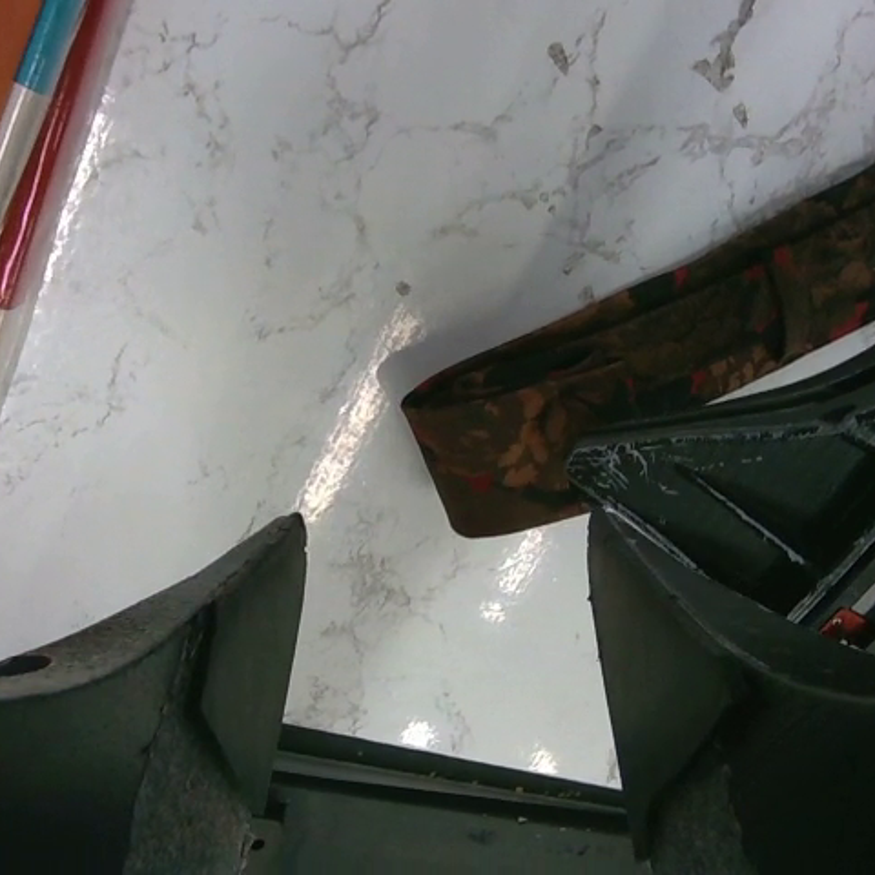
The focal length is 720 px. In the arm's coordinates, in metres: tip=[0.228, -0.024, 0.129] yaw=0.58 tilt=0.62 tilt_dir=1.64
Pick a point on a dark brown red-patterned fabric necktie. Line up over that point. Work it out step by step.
Dark brown red-patterned fabric necktie: pixel (680, 338)
Going straight down, the gripper lands at: (338, 384)
Gap right in the picture ~ 0.133 m
Gap up in the picture ~ 0.010 m
Picture right, in the arm's axes = (cos(yaw), sin(yaw)) = (cos(0.58), sin(0.58)) = (0.836, 0.548)
Picture up, in the arm's axes = (-sin(yaw), cos(yaw)) = (-0.548, 0.836)
Move = gap right * picture right + gap up * picture up = 0.133 * (0.836, 0.548) + 0.010 * (-0.548, 0.836) = (0.106, 0.081) m
New position = tip + move = (0.228, -0.024) + (0.106, 0.081) = (0.334, 0.057) m
Length of the move = sqrt(0.106**2 + 0.081**2) = 0.133 m
Lined up before moving (within 0.02 m)? 0.133 >= 0.02, so no
